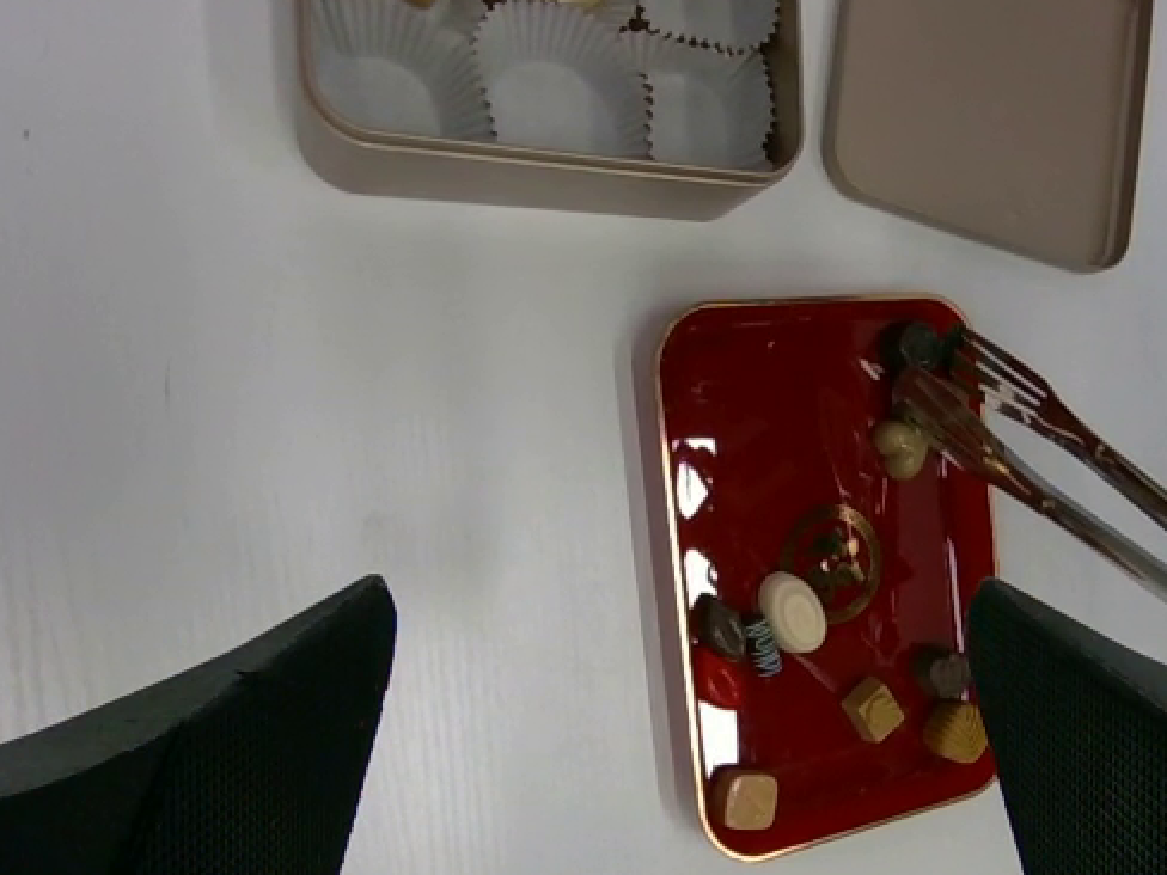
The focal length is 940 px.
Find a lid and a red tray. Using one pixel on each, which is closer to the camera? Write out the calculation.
Lid: pixel (993, 32), depth ≈ 47.7 cm
Red tray: pixel (776, 388), depth ≈ 42.4 cm
Depths: 42.4 < 47.7
Closer: red tray
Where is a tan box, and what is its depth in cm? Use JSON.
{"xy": [359, 161], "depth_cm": 32.3}
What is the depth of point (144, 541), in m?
0.33
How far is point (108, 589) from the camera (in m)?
0.32
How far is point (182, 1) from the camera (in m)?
0.33
